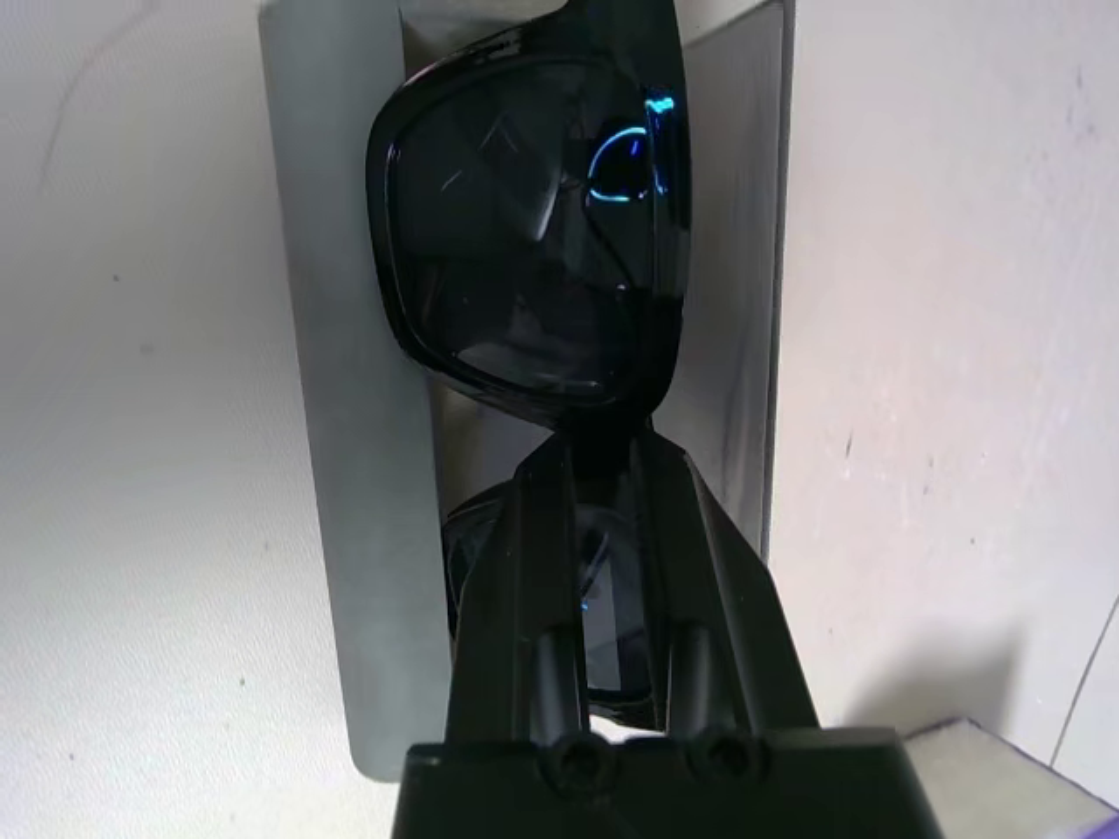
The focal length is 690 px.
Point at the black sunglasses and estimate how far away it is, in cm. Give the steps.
Location: (534, 263)
Endpoints: (369, 214), (689, 214)
Size in pixels = 689 - 369 = 320 px
Real size ~ 5.4 cm
Distance from the camera = focal length * real size / size in pixels = 690 * 5.4 / 320 = 11.6 cm
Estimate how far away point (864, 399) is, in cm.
21.5
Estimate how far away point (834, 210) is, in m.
0.191
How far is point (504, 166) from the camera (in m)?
0.112
